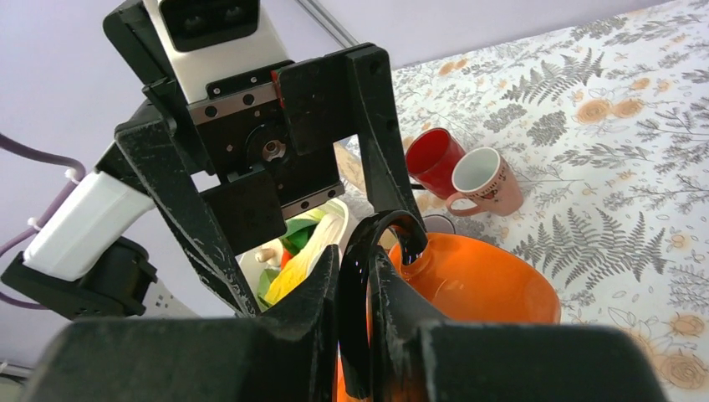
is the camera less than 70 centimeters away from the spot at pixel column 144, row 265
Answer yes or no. yes
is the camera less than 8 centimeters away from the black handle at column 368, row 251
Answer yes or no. no
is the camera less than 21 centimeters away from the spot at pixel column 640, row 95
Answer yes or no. no
